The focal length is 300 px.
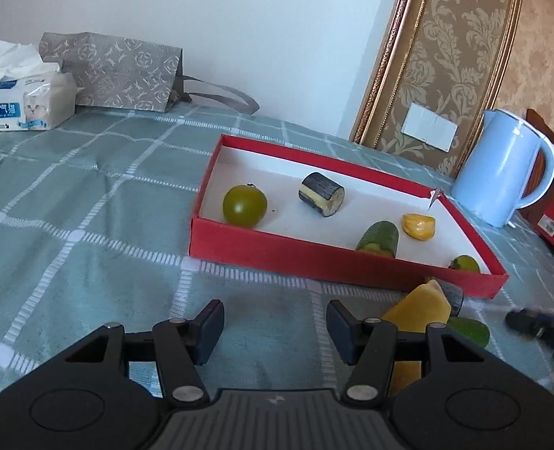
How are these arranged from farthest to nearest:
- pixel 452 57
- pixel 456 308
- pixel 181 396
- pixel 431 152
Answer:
pixel 431 152, pixel 452 57, pixel 456 308, pixel 181 396

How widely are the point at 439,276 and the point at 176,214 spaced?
0.226m

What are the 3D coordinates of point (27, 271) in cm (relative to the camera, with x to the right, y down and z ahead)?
(-16.2, 2.8, 14.0)

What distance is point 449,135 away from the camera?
72.7cm

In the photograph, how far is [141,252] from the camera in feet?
0.622

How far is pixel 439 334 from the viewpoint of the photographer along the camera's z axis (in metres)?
0.083

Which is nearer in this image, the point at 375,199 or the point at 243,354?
the point at 243,354

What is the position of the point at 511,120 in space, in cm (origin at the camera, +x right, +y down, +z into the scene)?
(46.8, -21.4, 42.9)

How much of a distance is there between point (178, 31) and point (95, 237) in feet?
2.240

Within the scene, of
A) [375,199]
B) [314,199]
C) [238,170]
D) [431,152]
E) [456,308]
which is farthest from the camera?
[431,152]

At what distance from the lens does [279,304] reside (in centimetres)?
18.9

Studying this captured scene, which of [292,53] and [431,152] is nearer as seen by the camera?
[292,53]

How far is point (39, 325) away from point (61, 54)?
481mm

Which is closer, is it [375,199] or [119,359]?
[119,359]

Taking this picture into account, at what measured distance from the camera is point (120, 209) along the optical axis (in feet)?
0.725

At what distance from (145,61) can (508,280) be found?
0.649m

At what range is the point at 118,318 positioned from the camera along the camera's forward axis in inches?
5.54

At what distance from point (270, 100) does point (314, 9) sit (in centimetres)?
28.3

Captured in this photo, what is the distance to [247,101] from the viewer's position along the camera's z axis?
0.578 m

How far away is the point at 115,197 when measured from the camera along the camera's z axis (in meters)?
0.232

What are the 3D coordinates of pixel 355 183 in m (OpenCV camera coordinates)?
(0.103, -0.054, 0.378)

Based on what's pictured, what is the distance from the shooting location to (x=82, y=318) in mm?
132

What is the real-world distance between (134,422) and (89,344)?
0.044m
